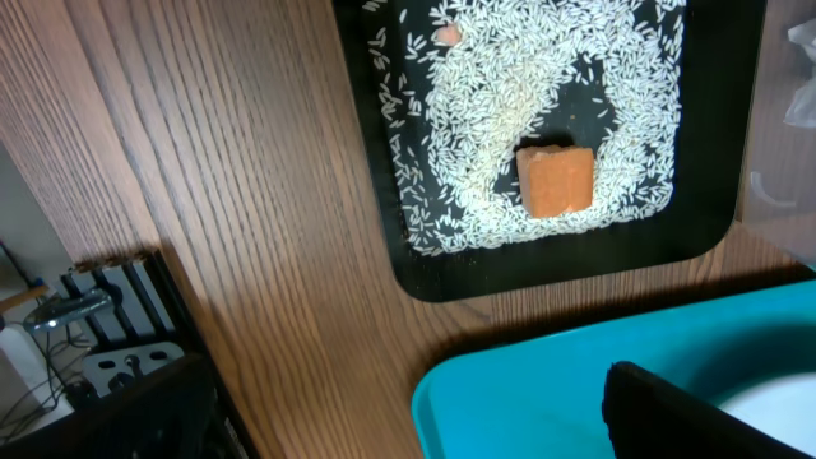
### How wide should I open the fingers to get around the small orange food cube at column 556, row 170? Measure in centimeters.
Maybe 3.9 centimeters.

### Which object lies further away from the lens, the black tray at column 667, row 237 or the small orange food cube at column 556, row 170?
The black tray, it's more distant.

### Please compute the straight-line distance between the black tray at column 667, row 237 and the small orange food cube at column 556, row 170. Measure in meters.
Just about 0.102 meters.

